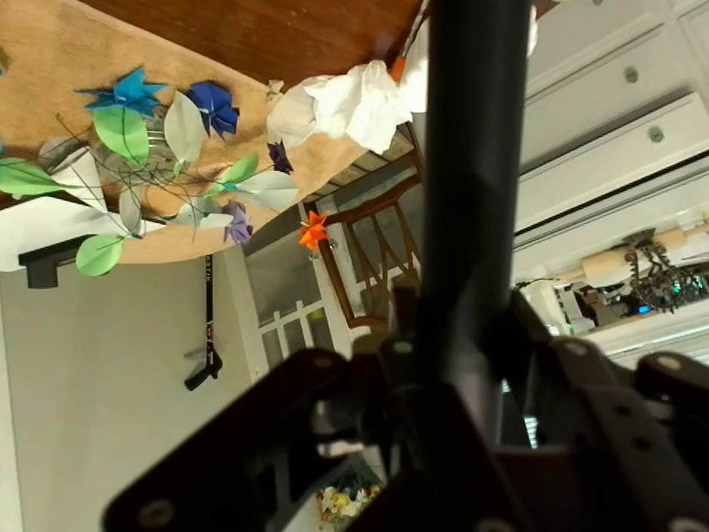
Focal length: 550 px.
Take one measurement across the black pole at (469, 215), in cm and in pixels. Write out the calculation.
Real size ≈ 2.3 cm
Opposite edges: (425, 213), (514, 217)
Size in the image = √((514 − 425)² + (217 − 213)²) = 89 px
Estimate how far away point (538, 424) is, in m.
0.12
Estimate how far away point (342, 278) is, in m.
1.95
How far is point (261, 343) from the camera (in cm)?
244.4
